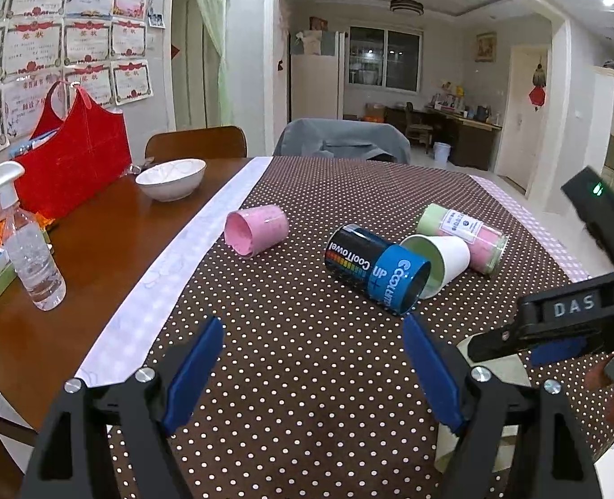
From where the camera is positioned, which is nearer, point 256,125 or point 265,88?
point 265,88

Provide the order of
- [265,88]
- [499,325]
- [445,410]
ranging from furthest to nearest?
1. [265,88]
2. [499,325]
3. [445,410]

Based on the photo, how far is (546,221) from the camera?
2122mm

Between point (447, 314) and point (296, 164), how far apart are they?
57.3cm

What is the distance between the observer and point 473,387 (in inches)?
2.53

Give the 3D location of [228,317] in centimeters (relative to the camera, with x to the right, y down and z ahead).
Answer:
(-8.4, 7.3, 28.1)

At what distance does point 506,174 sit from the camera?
3.207m

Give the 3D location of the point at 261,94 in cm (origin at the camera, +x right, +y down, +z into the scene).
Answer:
(-39.4, -131.7, 207.3)

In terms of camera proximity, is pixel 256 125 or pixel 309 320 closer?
pixel 309 320

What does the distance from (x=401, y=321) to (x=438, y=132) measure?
457.0cm

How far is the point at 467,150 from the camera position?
3.278 meters

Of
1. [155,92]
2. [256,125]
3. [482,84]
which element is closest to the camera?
[155,92]

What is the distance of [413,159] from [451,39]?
2771 millimetres

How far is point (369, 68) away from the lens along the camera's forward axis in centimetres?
404.5

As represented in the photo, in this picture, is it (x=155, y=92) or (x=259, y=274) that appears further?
(x=155, y=92)

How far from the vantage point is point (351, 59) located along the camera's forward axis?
3981 millimetres

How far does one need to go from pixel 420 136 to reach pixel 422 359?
474.7 centimetres

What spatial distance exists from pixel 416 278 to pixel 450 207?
346mm

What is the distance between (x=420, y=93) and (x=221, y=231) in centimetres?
512.2

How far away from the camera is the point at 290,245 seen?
398 mm

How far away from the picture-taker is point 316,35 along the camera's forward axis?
2.892m

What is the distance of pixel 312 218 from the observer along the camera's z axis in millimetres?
469

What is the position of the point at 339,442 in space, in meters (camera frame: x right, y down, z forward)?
(0.024, 0.147, 0.172)
